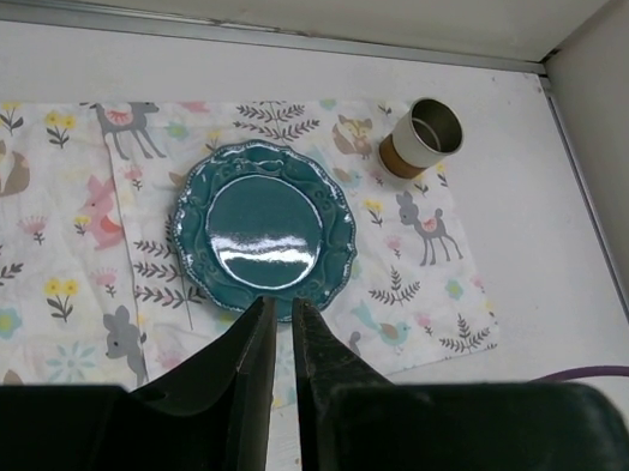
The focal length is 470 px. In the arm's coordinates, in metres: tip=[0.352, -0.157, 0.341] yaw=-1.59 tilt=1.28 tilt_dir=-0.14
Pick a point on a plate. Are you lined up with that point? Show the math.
Plate: pixel (263, 230)
Where the gripper would land, going straight down: (162, 390)
Gap right in the picture ≈ 0.090 m
Gap up in the picture ≈ 0.171 m
Picture right, in the arm's axes = (cos(yaw), sin(yaw)) = (cos(-1.59), sin(-1.59)) = (-0.019, -1.000)
Picture up, in the arm's axes = (-sin(yaw), cos(yaw)) = (1.000, -0.019)
Move = gap right × picture right + gap up × picture up = 0.090 × (-0.019, -1.000) + 0.171 × (1.000, -0.019) = (0.169, -0.093) m
Goal = tip + move = (0.352, -0.157) + (0.169, -0.093) = (0.521, -0.250) m
Length of the move = √(0.169² + (-0.093)²) = 0.193 m
Lined up (within 0.02 m)? 0.193 ≥ 0.02, so no
